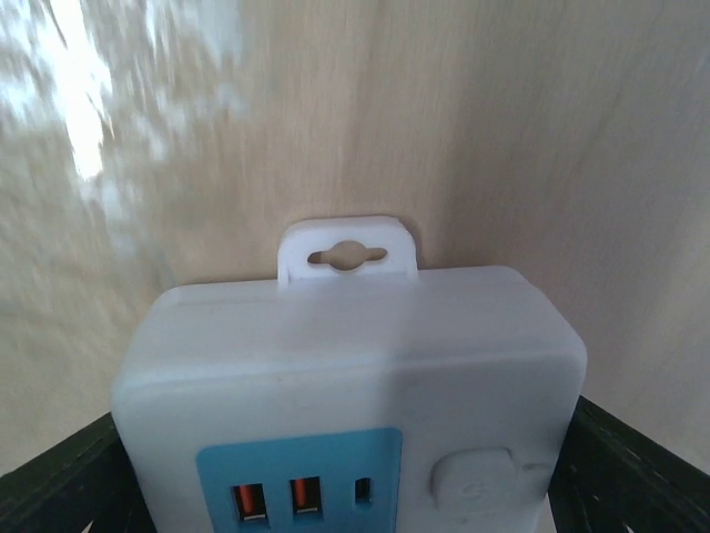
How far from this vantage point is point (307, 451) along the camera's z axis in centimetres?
6.7

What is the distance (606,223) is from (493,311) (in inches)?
1.63

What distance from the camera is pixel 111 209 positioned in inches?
3.12

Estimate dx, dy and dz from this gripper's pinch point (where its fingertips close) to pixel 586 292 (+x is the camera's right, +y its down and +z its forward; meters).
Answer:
(0.054, -0.027, 0.006)

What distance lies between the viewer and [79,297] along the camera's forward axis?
87 millimetres

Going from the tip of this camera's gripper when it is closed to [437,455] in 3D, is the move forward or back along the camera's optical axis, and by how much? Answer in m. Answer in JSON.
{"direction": "back", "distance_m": 0.025}

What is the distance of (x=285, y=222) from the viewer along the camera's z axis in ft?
0.278

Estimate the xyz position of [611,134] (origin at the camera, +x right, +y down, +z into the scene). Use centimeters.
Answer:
(5.0, -2.5, 8.4)

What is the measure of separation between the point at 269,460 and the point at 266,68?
0.063 meters

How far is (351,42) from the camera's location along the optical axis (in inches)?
2.80

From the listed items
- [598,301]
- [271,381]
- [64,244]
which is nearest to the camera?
[271,381]

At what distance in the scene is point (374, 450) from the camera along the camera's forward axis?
69 millimetres

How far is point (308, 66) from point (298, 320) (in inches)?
1.66

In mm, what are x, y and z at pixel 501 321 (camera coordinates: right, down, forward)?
(24, 9, 70)

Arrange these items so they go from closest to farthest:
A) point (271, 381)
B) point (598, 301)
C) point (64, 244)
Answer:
1. point (271, 381)
2. point (64, 244)
3. point (598, 301)

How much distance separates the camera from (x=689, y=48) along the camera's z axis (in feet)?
0.256

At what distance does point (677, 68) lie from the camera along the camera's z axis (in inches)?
3.13

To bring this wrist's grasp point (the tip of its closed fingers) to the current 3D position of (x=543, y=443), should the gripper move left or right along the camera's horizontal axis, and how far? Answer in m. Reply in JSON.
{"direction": "right", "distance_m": 0.032}

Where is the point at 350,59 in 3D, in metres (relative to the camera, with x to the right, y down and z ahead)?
(-0.001, -0.034, 0.072)

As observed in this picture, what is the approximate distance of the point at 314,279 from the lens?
0.082 m

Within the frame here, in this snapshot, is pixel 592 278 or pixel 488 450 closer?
pixel 488 450

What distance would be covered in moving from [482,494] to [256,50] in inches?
3.34

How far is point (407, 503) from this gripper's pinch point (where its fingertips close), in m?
0.023

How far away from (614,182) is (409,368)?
6.1 centimetres

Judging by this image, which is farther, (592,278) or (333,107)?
(592,278)
